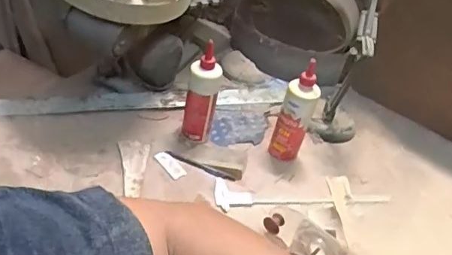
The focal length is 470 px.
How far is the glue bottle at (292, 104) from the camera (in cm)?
99.0
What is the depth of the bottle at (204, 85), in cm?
99.8
